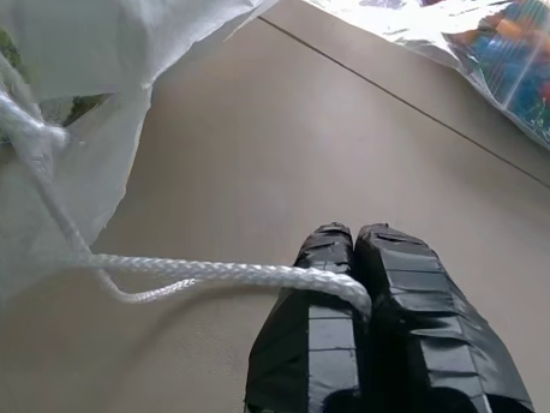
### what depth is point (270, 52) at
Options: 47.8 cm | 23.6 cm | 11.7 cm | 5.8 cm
23.6 cm

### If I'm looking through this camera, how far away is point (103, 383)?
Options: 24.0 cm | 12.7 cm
12.7 cm

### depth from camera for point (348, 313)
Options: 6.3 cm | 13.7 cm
6.3 cm

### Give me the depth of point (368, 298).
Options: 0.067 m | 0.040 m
0.067 m

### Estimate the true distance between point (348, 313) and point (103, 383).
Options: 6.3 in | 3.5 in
3.5 in

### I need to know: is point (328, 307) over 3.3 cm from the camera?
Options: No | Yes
Yes

